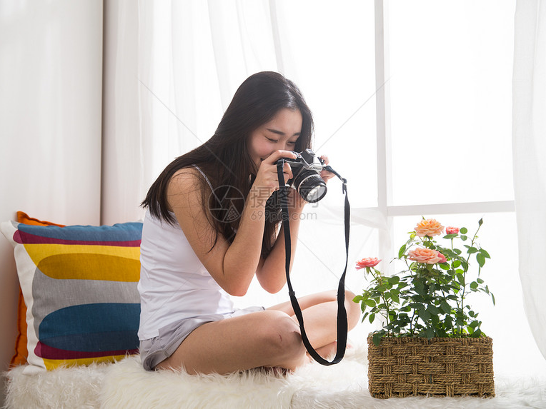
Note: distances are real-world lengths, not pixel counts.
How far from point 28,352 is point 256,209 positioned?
86 centimetres

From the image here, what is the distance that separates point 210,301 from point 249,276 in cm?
17

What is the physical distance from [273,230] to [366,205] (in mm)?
315

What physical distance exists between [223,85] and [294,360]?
0.96 m

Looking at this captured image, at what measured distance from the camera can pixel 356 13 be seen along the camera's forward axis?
147 cm

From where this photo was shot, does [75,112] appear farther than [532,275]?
Yes

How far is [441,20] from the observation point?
1356 mm

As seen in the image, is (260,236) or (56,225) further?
(56,225)

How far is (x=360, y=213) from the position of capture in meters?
1.42

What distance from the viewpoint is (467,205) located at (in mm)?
1303

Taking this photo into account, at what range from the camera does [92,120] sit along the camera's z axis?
1.83 m

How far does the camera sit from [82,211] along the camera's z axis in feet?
5.85

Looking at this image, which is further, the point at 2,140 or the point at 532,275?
the point at 2,140

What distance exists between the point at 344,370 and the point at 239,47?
1.13 meters

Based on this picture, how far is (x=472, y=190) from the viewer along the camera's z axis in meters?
1.30

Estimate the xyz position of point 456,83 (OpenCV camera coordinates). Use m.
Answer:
(0.55, -0.36, 1.33)

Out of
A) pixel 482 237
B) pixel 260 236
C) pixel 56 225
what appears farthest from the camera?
pixel 56 225

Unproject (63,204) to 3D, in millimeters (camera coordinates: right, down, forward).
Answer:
(-806, 0, 1691)

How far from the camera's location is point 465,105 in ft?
4.31

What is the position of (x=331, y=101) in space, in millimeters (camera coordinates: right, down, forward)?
(192, -340, 1466)

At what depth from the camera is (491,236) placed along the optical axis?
4.19 ft

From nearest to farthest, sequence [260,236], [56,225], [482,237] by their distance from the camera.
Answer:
[260,236] < [482,237] < [56,225]

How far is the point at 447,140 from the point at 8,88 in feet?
4.71
